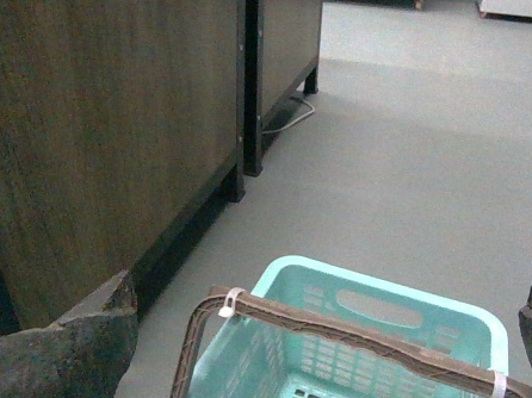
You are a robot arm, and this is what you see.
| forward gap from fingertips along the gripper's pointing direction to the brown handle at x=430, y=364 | 15cm |
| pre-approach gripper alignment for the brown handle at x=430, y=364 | right by 9cm, down by 21cm |
